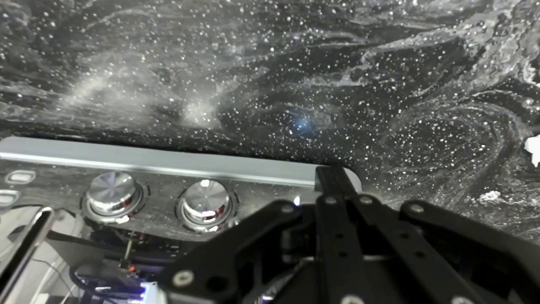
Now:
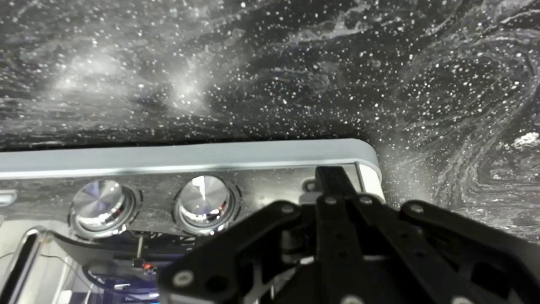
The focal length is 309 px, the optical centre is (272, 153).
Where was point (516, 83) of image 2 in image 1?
[483, 146]
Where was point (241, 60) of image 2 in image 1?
[261, 92]
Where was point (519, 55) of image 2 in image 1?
[485, 123]
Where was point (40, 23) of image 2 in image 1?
[103, 37]
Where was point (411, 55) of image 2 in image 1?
[400, 110]
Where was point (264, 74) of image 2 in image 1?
[278, 106]
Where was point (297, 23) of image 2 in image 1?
[312, 70]
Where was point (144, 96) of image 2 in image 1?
[171, 108]
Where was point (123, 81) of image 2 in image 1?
[157, 93]
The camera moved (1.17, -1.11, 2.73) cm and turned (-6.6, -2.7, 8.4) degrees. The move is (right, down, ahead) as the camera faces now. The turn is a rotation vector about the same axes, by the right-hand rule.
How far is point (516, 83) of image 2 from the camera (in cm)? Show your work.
Match in image 1: (483, 146)
Lens distortion: small
Corrected for the turn = (483, 146) rotated by (6.6, 2.7, -8.4) degrees = (502, 76)
Disparity in x = 502 − 516 = -14 px
Pixels from centre = 502 − 272 = 230 px
Depth = (focal length × move right − pixels from centre × move ahead) ÷ disparity = (309 × 1.17 − 230 × 2.73) ÷ (-14) = (361.53 − 627.9) ÷ (-14) = -266.37 ÷ (-14) = 19.0 cm
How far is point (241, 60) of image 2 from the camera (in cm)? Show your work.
Match in image 1: (261, 92)
Lens distortion: small
Corrected for the turn = (261, 92) rotated by (6.6, 2.7, -8.4) degrees = (264, 55)
Disparity in x = 264 − 241 = 23 px
Pixels from centre = 264 − 272 = -8 px
Depth = (focal length × move right − pixels from centre × move ahead) ÷ disparity = (309 × 1.17 − (-8) × 2.73) ÷ 23 = (361.53 − (-21.84)) ÷ 23 = 383.37 ÷ 23 = 16.7 cm
